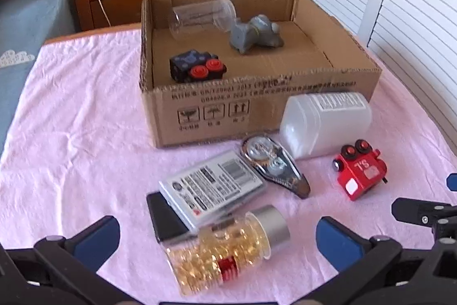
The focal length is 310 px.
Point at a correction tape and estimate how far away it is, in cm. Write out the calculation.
Location: (277, 164)
Edges: (248, 138), (307, 197)
Apparent span = sqrt((307 - 248)^2 + (197 - 138)^2) = 83 px
Actual span ≈ 8.5 cm
Depth = focal length * actual span / apparent span = 310 * 8.5 / 83 = 31.7 cm
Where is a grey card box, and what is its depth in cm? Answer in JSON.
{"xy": [211, 189], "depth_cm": 26.0}
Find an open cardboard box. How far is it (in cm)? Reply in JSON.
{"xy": [263, 113], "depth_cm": 30.4}
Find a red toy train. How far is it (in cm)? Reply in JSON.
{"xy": [359, 173], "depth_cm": 26.9}
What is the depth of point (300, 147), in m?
0.289
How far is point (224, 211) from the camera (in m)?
0.247
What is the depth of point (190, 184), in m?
0.259
